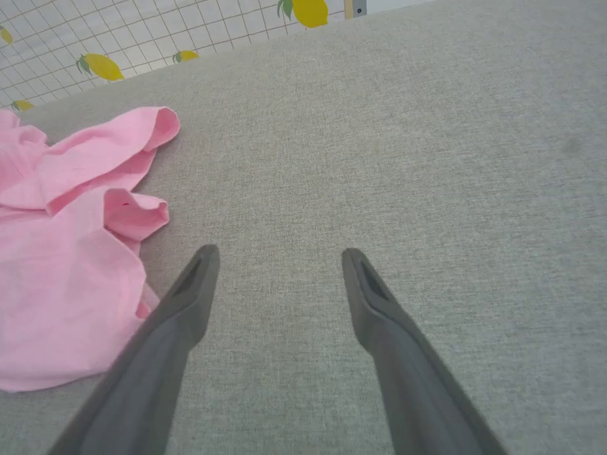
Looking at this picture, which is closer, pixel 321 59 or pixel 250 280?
pixel 250 280

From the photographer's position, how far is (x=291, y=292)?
6.08 inches

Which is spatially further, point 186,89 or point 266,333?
point 186,89

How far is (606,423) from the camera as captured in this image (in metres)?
0.117

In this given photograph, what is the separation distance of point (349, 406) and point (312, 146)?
0.148 metres

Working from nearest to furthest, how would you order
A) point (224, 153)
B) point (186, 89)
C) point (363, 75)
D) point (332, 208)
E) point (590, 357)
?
point (590, 357) < point (332, 208) < point (224, 153) < point (363, 75) < point (186, 89)

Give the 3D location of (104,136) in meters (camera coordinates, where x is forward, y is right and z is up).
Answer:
(0.211, -0.145, 0.066)

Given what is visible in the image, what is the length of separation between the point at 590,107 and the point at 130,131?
0.961ft

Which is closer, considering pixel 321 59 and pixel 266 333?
pixel 266 333

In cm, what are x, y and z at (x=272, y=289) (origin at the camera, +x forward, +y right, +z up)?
(15.7, -1.6, -3.1)

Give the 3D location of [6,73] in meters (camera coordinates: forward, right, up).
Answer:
(0.743, -0.816, 0.427)

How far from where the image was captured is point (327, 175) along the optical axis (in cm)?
19.0

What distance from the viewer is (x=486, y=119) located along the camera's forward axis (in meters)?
0.198

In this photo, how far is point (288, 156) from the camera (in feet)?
0.671

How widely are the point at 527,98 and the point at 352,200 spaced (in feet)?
0.429

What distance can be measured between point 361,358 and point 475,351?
4.5 cm

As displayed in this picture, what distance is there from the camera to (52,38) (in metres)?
0.686

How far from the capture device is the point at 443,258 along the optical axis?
0.503ft

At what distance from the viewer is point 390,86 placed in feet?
0.753

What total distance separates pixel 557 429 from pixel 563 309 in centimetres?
4.6

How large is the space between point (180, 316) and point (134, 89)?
325mm

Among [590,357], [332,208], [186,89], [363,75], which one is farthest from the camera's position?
[186,89]

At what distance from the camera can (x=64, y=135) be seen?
279 mm
